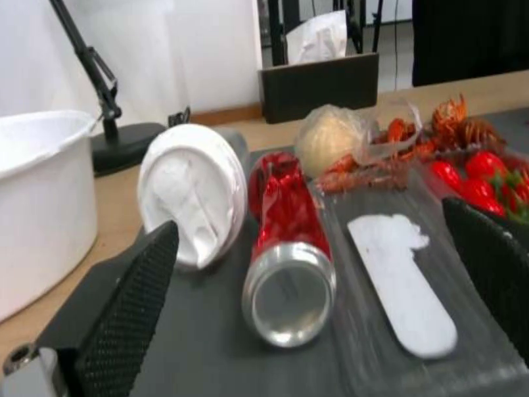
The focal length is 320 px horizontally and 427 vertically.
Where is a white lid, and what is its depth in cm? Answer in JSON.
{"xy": [188, 176], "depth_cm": 24.6}
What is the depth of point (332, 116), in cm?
38.3
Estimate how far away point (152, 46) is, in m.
0.67
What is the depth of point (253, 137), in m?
0.57
